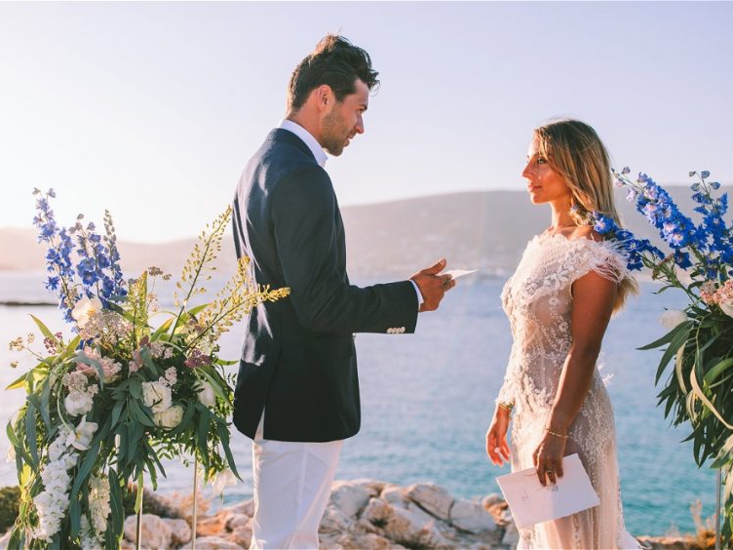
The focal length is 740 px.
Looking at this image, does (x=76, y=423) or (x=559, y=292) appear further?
(x=559, y=292)

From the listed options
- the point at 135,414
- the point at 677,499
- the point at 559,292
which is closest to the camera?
the point at 135,414

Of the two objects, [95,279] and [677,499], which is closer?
[95,279]

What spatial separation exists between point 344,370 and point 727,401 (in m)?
1.16

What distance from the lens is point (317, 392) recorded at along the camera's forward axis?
2312 millimetres

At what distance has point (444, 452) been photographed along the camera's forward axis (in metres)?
13.8

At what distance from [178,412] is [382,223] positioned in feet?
162

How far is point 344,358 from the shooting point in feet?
7.82

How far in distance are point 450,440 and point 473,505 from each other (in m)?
8.98

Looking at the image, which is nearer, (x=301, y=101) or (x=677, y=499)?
(x=301, y=101)

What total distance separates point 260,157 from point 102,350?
78cm

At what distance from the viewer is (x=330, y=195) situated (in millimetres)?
2205

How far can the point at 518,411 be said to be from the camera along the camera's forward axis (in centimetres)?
283

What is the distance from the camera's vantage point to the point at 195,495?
2405mm

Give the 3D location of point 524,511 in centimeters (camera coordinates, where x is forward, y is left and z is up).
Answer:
(247, -53, -79)

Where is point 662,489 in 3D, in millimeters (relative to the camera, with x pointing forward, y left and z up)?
(11090, -4404, -3187)

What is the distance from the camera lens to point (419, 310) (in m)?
2.41

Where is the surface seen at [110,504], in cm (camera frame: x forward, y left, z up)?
(218, 76, -68)

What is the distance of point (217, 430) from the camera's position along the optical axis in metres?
2.30

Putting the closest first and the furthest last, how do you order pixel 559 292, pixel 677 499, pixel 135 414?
pixel 135 414
pixel 559 292
pixel 677 499

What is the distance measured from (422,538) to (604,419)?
3.14 m

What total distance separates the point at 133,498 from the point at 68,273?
10.6 ft

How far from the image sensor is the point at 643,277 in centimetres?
244
